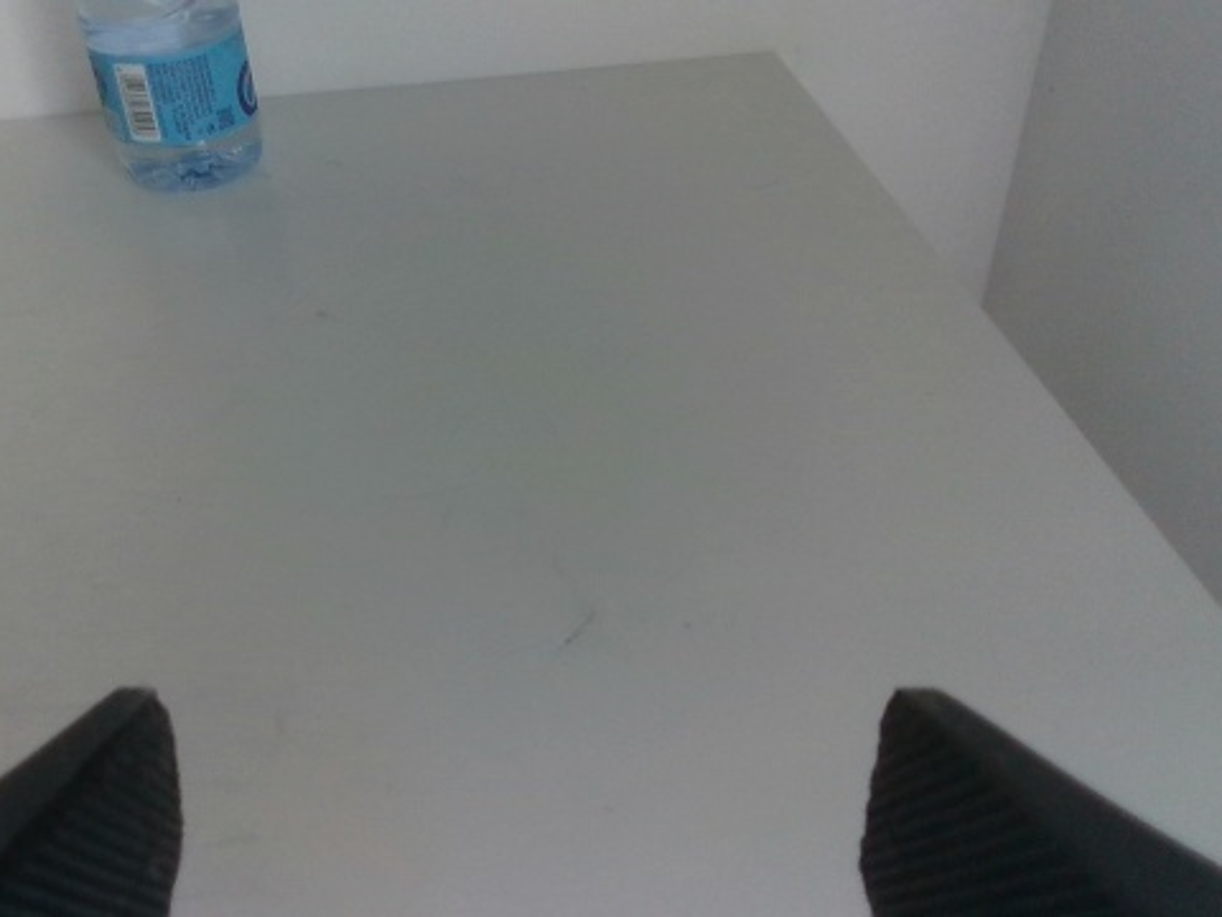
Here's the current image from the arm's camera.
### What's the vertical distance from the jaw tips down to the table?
121 mm

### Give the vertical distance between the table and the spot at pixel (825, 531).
0 mm

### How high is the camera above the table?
220 mm

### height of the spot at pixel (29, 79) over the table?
19 mm

